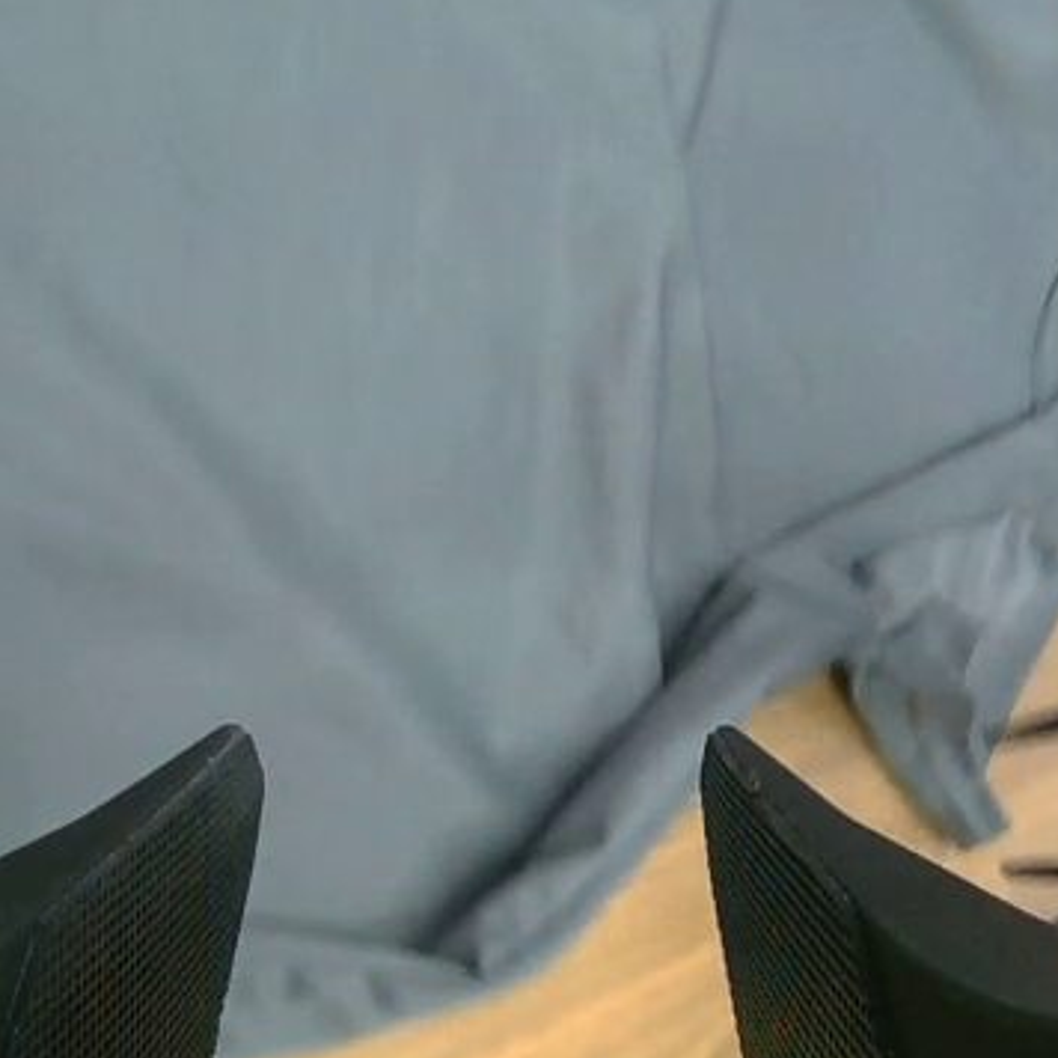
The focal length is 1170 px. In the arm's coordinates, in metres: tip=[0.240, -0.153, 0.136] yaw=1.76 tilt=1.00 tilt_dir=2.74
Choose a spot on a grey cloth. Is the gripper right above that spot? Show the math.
Grey cloth: at (432, 331)
Spot straight below the gripper: (107, 655)
Gap right in the image ≈ 0.082 m
Gap up in the image ≈ 0.073 m
Image right, in the arm's axes = (cos(yaw), sin(yaw)) = (cos(1.76), sin(1.76)) = (-0.188, 0.982)
Image up, in the arm's axes = (-sin(yaw), cos(yaw)) = (-0.982, -0.188)
Move = gap right × image right + gap up × image up = 0.082 × (-0.188, 0.982) + 0.073 × (-0.982, -0.188) = (-0.087, 0.067) m
Goal = tip + move = (0.240, -0.153) + (-0.087, 0.067) = (0.153, -0.086) m
Distance to move = √((-0.087)² + 0.067²) = 0.110 m
Lined up (within 0.02 m)? 0.110 ≥ 0.02, so no
